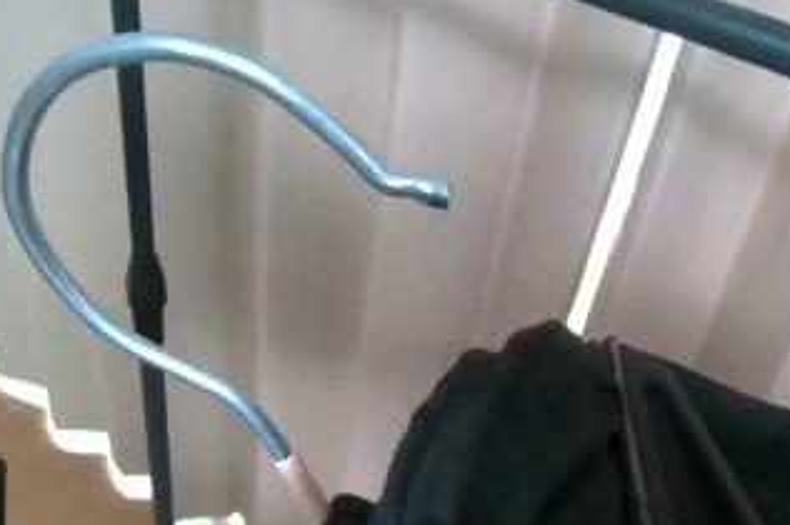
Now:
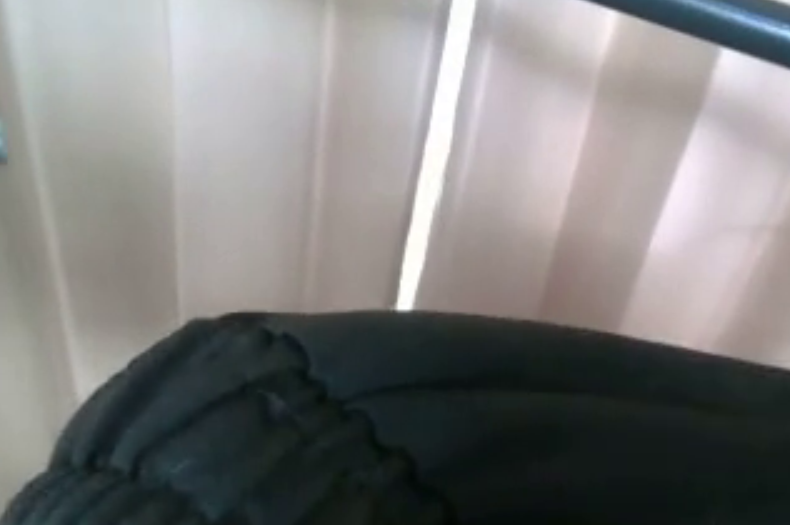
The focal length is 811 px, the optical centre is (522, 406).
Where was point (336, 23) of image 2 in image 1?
[538, 88]
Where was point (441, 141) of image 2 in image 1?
[622, 197]
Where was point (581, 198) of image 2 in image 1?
[748, 259]
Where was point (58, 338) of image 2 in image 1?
[251, 350]
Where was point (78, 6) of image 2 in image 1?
[320, 62]
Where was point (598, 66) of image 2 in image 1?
[780, 137]
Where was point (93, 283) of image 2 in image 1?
[291, 302]
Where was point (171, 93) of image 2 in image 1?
[386, 140]
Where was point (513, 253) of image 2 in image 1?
[677, 306]
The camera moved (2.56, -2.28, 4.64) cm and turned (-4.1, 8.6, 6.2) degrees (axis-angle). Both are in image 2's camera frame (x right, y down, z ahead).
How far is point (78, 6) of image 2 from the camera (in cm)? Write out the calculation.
Same point in image 1: (320, 62)
Lens distortion: too large to triangulate
Depth by eye ≈ 65.7 cm
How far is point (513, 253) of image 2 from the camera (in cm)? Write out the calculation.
Same point in image 1: (677, 306)
Lens distortion: small
Corrected for the turn = (677, 306) rotated by (4.1, -8.6, -6.2) degrees = (540, 239)
Disparity in x = 540 − 513 = 27 px
Pixels from centre = 540 − 522 = 18 px
Depth = (focal length × move right − pixels from centre × move ahead) / disparity = (811 × 2.56 − 18 × 4.64) / 27 = (2076.16 − 83.52) / 27 = 1992.64 / 27 = 73.8 cm
